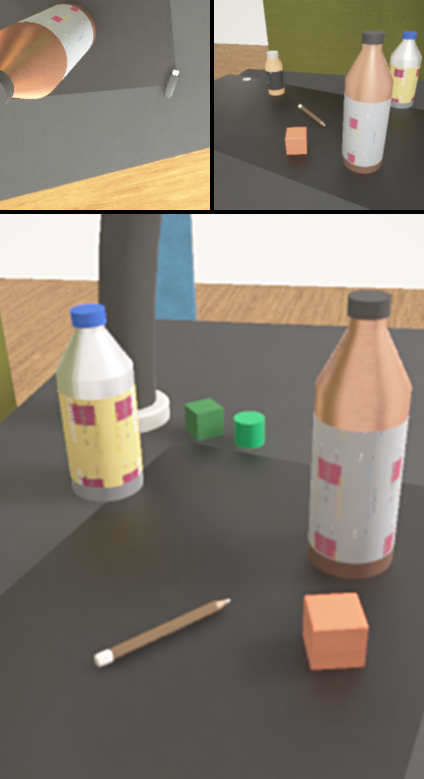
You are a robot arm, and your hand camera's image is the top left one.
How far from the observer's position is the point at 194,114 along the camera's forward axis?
45.0 centimetres

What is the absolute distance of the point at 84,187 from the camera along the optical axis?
1.774m

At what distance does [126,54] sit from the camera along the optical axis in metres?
0.431

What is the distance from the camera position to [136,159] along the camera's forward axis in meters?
0.504

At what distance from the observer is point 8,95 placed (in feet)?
0.799

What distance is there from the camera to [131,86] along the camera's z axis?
0.450 m

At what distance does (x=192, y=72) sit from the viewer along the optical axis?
0.424m

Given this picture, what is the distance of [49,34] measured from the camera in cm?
29.5
